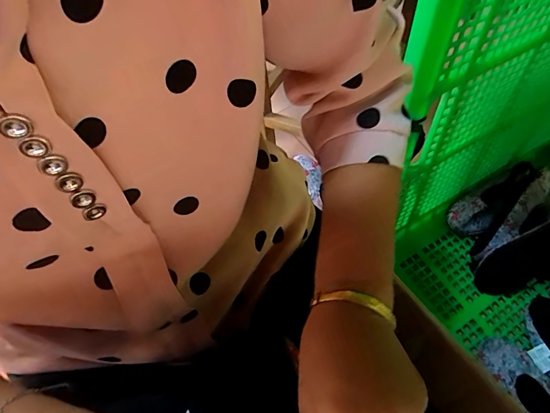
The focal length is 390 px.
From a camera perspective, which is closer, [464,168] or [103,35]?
[103,35]

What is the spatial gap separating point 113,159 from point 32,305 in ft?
0.430

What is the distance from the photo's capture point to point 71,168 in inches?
7.94

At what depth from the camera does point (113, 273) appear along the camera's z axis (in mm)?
283

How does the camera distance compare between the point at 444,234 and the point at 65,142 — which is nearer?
the point at 65,142

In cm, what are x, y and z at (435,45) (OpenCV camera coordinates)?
(16.3, -16.3, 37.5)

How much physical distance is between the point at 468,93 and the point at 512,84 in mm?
104

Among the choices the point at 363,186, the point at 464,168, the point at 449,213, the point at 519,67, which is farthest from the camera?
the point at 449,213

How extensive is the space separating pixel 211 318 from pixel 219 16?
0.803ft

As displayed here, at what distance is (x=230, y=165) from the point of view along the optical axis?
25.0 cm

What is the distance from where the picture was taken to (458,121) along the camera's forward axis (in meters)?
0.531

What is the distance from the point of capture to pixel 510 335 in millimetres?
666

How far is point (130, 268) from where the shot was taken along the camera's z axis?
0.284 metres

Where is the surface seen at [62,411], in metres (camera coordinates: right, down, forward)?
(-0.125, 0.122, 0.245)

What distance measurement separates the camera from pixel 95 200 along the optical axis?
223mm

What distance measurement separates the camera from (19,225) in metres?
0.220

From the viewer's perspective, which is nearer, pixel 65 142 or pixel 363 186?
pixel 65 142

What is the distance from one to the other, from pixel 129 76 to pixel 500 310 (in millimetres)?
739

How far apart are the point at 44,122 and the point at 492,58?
18.99 inches

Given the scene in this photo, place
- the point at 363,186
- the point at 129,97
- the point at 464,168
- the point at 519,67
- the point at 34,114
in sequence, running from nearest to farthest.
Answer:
the point at 34,114 < the point at 129,97 < the point at 363,186 < the point at 519,67 < the point at 464,168

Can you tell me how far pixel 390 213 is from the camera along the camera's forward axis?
10.80 inches

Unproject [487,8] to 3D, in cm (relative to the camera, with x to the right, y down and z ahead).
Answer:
(22.0, -20.4, 37.6)

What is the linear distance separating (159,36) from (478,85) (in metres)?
0.447
